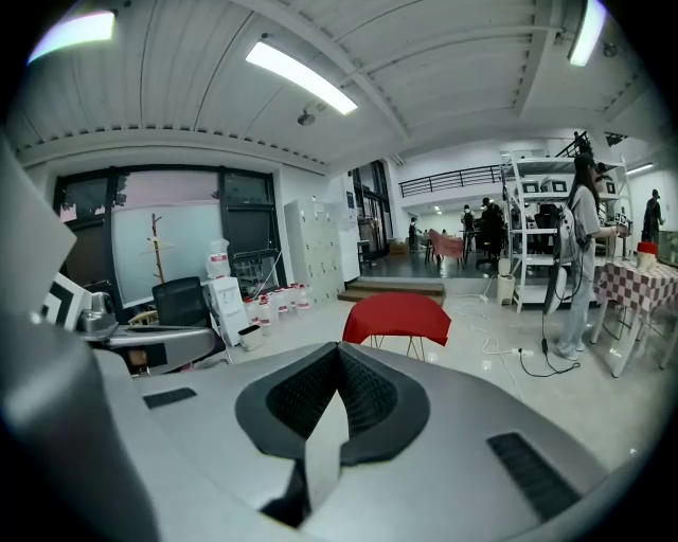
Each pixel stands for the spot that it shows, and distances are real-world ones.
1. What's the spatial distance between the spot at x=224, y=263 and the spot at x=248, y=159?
Measured in 3D, the distance from the spot at x=224, y=263 to the spot at x=248, y=159 is 5.5 feet.
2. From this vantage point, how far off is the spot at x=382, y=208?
The z-distance from the camera to the spot at x=382, y=208 is 20.4 feet.
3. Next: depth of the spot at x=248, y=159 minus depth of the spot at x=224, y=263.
The extra depth of the spot at x=248, y=159 over the spot at x=224, y=263 is 1.2 feet.
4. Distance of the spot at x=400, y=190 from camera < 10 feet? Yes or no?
no
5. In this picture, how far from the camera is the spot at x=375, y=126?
Along the camera's viewing axis, the spot at x=375, y=126 is 6.6 feet out.
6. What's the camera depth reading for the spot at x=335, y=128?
From where the picture was taken, the spot at x=335, y=128 is about 6.6 feet away.
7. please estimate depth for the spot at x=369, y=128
Looking through the camera, the spot at x=369, y=128 is about 6.8 feet away.
